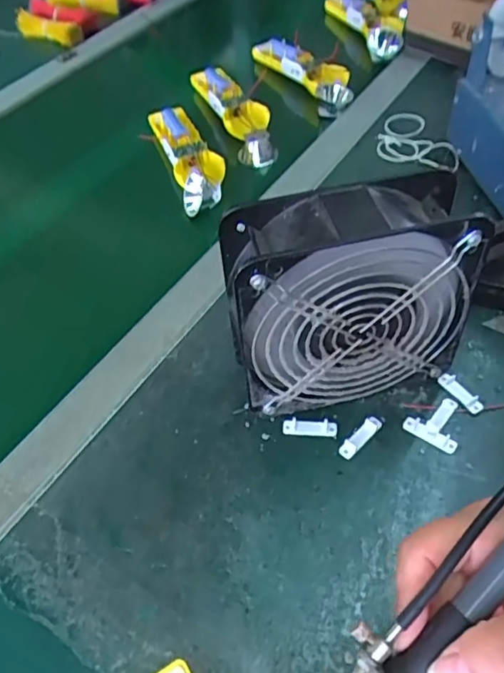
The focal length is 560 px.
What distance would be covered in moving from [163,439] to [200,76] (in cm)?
52.1

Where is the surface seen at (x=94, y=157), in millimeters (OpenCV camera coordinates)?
(-401, -456, 1428)

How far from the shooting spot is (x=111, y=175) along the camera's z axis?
1454 mm

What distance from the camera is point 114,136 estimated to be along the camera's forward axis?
1339 mm

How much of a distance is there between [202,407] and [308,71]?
51.5 centimetres

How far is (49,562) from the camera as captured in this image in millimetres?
347

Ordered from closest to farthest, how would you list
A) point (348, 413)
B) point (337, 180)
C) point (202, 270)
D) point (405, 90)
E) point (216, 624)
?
point (216, 624), point (348, 413), point (202, 270), point (337, 180), point (405, 90)

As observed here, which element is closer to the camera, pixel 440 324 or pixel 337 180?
pixel 440 324

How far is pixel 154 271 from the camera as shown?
1.647m

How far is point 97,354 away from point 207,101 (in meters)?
1.311

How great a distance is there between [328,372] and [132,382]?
0.509 feet

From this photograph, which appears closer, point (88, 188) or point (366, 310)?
point (366, 310)

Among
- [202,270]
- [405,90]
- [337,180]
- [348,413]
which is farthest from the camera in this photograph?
[405,90]

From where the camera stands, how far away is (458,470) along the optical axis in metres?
0.368

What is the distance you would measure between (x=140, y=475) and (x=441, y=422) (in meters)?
0.208

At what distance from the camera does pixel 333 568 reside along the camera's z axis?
0.333 meters

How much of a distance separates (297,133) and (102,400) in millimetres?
508

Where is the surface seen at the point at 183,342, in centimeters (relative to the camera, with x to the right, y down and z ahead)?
(-5.5, 0.5, 45.1)

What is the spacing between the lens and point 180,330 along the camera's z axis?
45.7 cm

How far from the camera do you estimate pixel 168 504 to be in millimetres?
366

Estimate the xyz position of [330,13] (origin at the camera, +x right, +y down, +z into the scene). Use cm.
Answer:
(12.8, -52.7, 91.2)

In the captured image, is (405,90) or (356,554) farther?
(405,90)

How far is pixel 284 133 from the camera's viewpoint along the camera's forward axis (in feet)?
2.618
